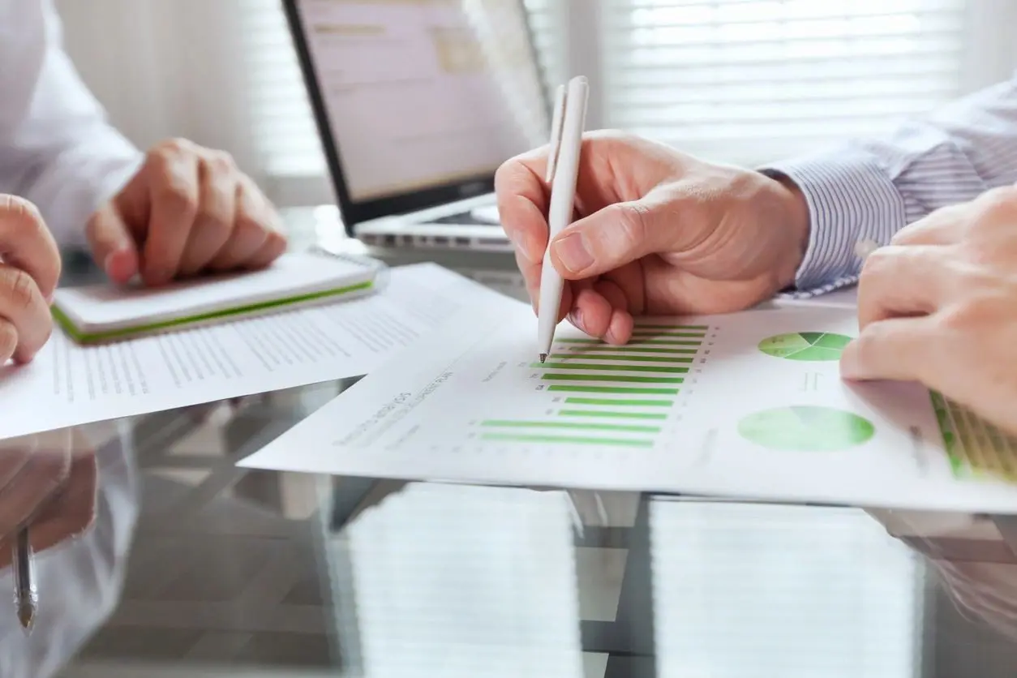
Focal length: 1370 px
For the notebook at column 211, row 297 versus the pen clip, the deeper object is the notebook.
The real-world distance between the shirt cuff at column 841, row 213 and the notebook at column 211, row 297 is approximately 349 mm.
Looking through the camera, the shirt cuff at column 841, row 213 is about 739 mm away.
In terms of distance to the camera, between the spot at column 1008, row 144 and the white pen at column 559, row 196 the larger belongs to the spot at column 1008, row 144.
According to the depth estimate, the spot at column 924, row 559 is 470 mm from the camera.
